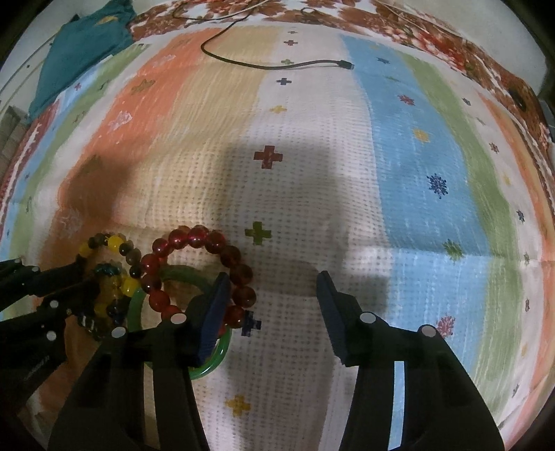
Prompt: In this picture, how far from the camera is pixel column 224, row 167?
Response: 14.6 cm.

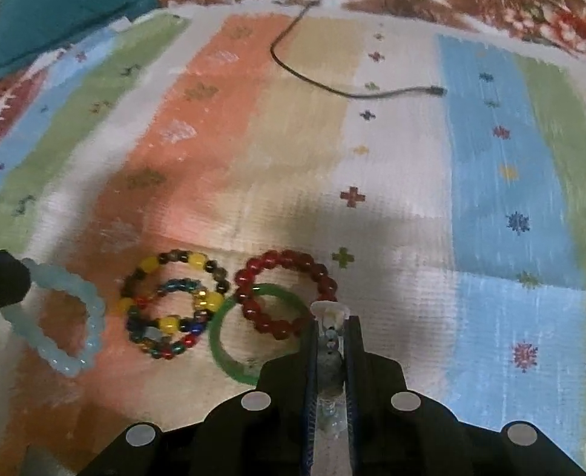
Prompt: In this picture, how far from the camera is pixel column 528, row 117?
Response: 34.7 cm.

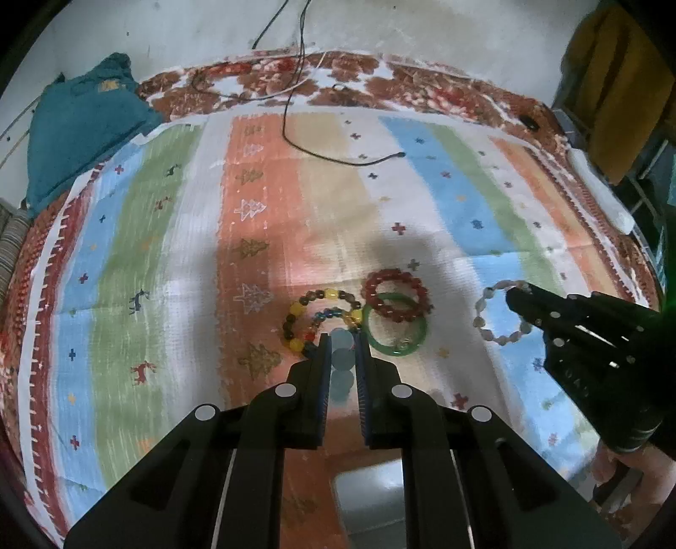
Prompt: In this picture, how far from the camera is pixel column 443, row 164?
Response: 44.0 cm.

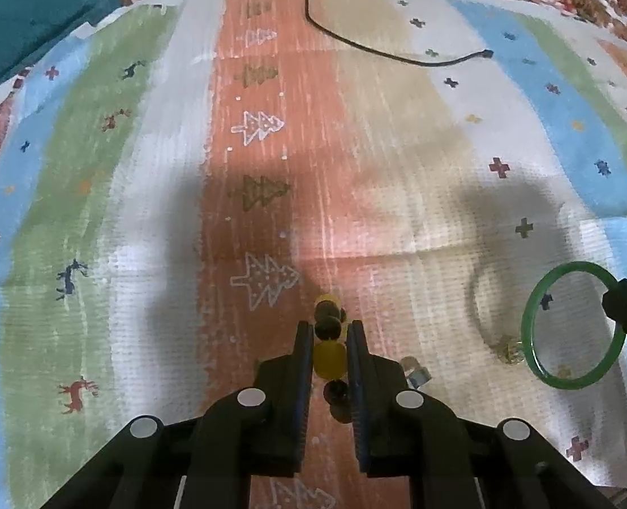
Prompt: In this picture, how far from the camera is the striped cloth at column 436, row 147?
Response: 25.7 cm.

